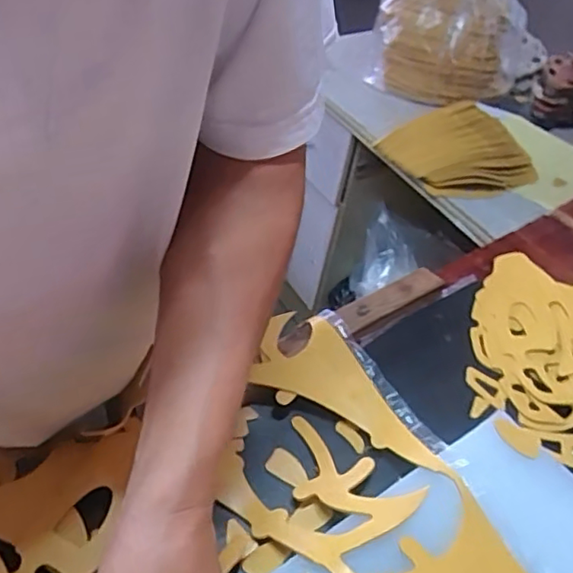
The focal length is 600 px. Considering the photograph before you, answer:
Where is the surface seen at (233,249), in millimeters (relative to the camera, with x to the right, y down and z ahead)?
(-30, -22, 347)

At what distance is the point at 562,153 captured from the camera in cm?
116.8

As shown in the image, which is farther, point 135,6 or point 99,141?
point 99,141

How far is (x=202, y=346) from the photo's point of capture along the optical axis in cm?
33.0

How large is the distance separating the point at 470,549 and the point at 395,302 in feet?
0.891

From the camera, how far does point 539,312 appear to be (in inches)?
25.43

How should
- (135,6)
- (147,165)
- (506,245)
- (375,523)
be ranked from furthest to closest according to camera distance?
1. (506,245)
2. (375,523)
3. (147,165)
4. (135,6)

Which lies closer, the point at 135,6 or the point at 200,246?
the point at 135,6

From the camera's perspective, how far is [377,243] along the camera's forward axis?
138.3cm

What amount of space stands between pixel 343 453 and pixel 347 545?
0.320ft

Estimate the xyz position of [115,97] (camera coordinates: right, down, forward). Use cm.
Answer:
(-7.5, -8.3, 26.1)

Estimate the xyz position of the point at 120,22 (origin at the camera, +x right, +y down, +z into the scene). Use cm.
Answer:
(-6.6, -10.6, 24.0)

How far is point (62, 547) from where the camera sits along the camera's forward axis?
414mm

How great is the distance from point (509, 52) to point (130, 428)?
112.9cm

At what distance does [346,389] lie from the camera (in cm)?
55.5

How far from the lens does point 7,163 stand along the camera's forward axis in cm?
24.6

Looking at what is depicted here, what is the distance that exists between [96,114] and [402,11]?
1086mm

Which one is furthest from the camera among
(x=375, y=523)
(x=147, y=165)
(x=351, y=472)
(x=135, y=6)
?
(x=351, y=472)

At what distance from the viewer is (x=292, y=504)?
0.481 meters

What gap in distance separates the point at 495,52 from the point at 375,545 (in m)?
1.055

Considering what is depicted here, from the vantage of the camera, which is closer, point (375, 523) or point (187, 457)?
point (187, 457)

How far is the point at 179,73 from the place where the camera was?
0.276 m

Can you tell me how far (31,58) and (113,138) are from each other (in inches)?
2.36
